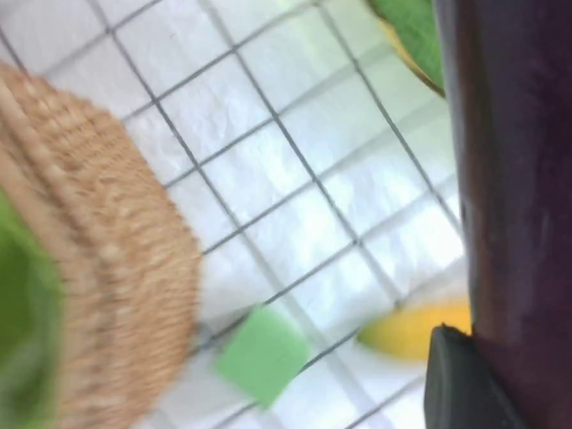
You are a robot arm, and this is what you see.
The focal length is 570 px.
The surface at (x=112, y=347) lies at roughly 19 cm from the camera.
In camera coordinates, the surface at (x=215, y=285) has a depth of 31 cm.
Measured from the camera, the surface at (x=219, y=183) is 31 cm away.
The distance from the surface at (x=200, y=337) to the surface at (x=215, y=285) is 3 cm.
